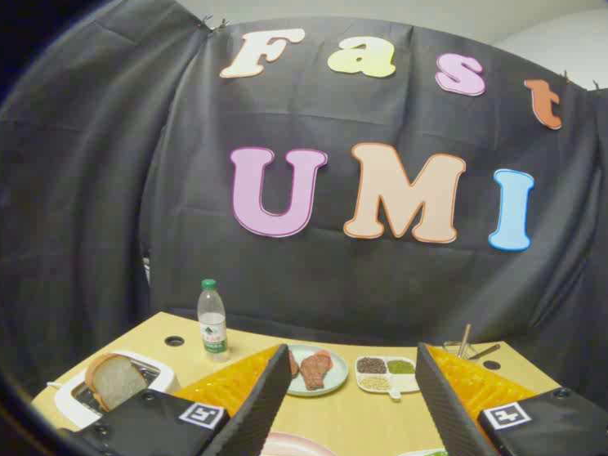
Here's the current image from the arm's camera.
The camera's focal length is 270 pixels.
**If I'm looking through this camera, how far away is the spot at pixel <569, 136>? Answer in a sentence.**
The depth is 62.7 cm.

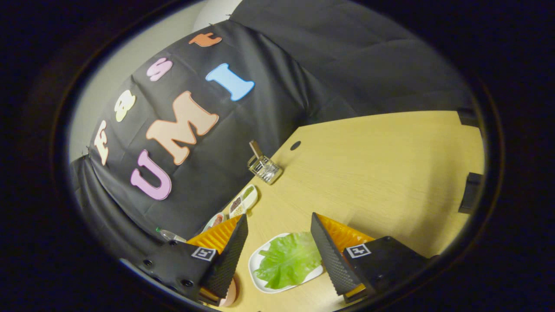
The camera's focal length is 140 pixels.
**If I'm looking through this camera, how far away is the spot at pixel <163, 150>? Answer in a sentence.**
The depth is 59.4 cm.

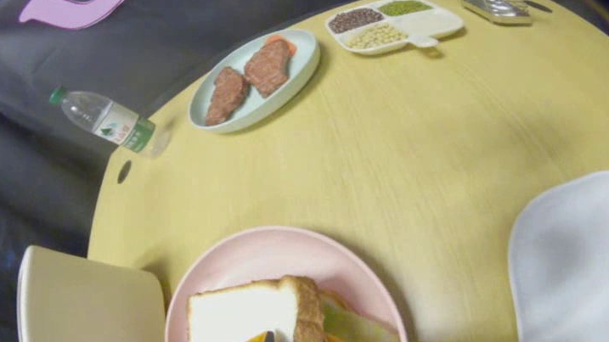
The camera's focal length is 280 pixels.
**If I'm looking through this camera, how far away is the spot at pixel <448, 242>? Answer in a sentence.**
The depth is 16.0 cm.

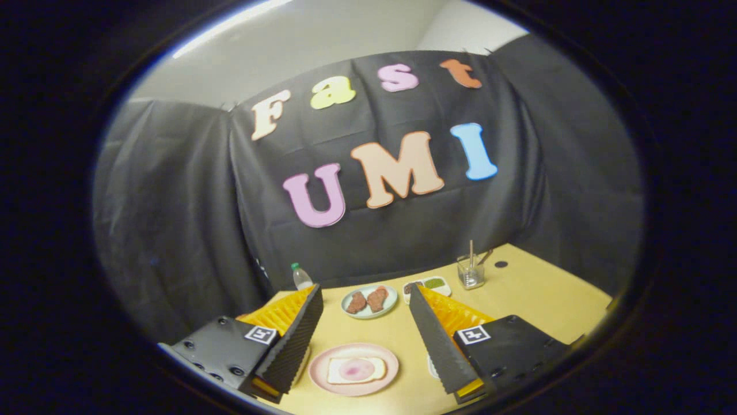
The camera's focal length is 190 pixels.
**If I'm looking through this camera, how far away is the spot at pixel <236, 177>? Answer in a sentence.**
The depth is 85.3 cm.

